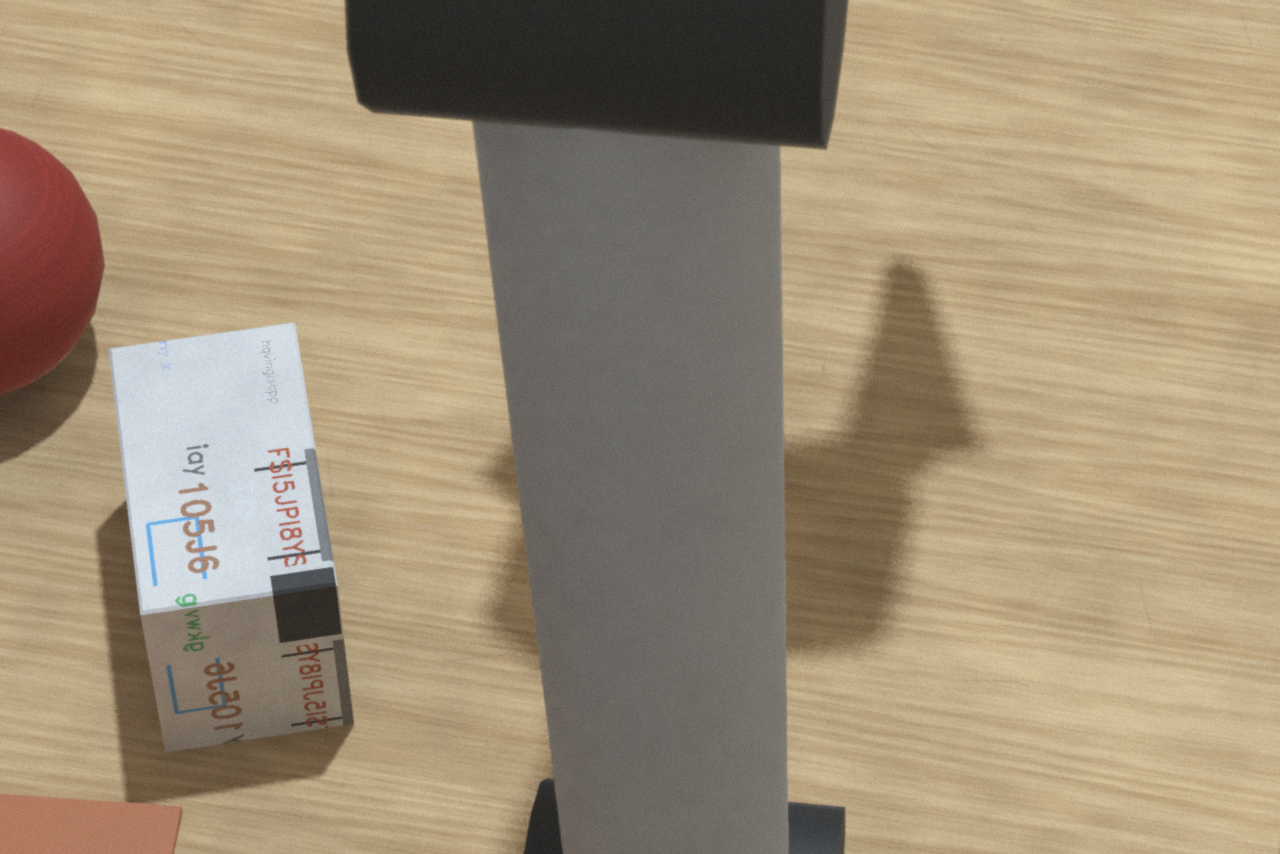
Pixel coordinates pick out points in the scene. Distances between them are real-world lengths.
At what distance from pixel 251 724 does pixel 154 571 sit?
5.8cm

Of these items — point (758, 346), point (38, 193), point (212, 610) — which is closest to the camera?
point (758, 346)

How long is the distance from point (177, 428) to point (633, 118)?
1.603ft

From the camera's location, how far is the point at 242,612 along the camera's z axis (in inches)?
39.79

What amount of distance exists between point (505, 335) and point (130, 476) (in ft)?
1.280

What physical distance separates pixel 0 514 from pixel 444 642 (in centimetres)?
13.4

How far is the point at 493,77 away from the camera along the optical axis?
1.860 feet

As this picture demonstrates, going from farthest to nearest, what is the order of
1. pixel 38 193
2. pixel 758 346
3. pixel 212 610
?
1. pixel 38 193
2. pixel 212 610
3. pixel 758 346

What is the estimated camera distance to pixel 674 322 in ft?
2.077

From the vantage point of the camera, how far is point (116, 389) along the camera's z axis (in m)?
1.053

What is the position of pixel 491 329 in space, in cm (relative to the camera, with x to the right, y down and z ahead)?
(-4.3, -2.8, 114.6)

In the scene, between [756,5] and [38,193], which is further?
[38,193]

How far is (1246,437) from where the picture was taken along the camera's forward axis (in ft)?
3.659

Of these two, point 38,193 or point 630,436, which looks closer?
point 630,436

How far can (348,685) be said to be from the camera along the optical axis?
1.041 meters

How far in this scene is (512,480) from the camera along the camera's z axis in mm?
1109

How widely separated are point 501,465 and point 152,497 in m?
0.122

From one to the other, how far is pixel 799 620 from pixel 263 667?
0.149 m

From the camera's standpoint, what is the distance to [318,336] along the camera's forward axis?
1.146 metres

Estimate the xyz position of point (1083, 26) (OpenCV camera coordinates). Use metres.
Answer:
(0.137, -0.124, 1.224)

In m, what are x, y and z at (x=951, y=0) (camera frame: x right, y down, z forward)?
(0.097, -0.133, 1.233)

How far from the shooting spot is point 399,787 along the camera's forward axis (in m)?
1.042
